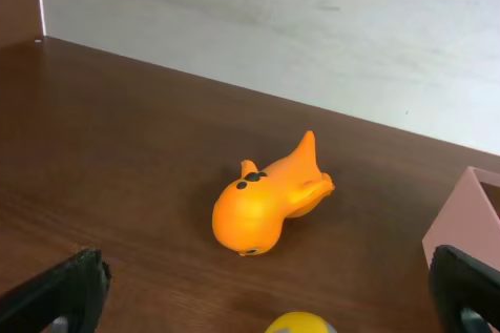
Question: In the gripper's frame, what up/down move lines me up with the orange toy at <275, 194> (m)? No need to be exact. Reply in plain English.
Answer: The up/down offset of the orange toy at <275, 194> from the tool axis, in the gripper frame, is 0.10 m down.

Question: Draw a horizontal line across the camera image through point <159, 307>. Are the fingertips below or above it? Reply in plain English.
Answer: In the camera image, the fingertips are above point <159, 307>.

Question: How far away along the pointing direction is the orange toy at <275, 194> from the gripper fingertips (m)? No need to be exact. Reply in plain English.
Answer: For the fingertips to be even with the orange toy at <275, 194>, the arm must advance 0.18 m.

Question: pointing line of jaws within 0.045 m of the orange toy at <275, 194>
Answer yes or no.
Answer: no

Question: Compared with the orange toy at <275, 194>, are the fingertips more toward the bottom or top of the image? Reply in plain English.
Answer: The fingertips are closer to the bottom edge than the orange toy at <275, 194>.

